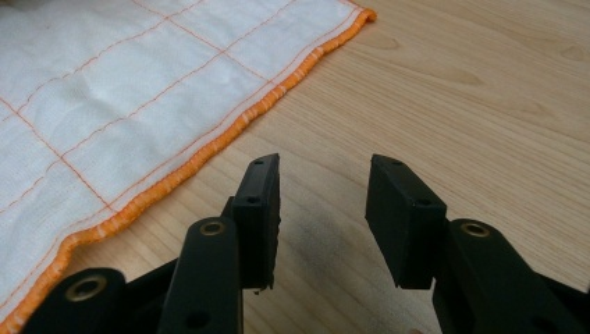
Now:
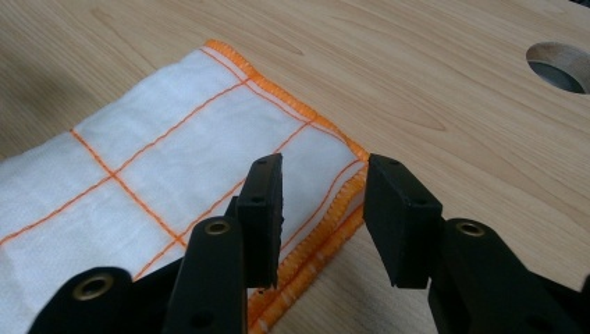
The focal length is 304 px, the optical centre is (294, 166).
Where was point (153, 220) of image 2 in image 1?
[193, 41]
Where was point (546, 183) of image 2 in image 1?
[492, 17]
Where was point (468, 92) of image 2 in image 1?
out of view
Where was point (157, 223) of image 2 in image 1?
[197, 43]
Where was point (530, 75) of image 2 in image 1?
out of view
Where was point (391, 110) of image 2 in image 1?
out of view
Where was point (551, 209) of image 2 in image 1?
[495, 32]
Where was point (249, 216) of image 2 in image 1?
on the gripper
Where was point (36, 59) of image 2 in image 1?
out of view
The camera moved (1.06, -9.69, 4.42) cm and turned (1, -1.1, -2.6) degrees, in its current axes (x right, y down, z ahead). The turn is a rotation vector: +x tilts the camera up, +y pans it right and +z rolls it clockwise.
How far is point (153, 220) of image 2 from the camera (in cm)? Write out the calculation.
Match in image 1: (193, 41)
Lens distortion: small
With the camera's turn undone = (193, 41) rotated by (-1, 1.1, 2.6) degrees = (206, 44)
Parallax in y = 44 − 220 = -176 px
Pixels from centre = 44 − 166 = -122 px
Depth = (focal length × move down − pixels from centre × move ahead) ÷ parallax = (304 × (-9.69) − (-122) × 4.42) ÷ (-176) = (-2945.76 − (-539.24)) ÷ (-176) = -2406.52 ÷ (-176) = 13.7 cm
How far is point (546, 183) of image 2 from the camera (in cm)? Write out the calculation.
Match in image 1: (492, 17)
Lens distortion: small
With the camera's turn undone = (492, 17) rotated by (-1, 1.1, 2.6) degrees = (505, 31)
Parallax in y = 31 − 183 = -152 px
Pixels from centre = 31 − 166 = -135 px
Depth = (focal length × move down − pixels from centre × move ahead) ÷ parallax = (304 × (-9.69) − (-135) × 4.42) ÷ (-152) = (-2945.76 − (-596.7)) ÷ (-152) = -2349.06 ÷ (-152) = 15.5 cm
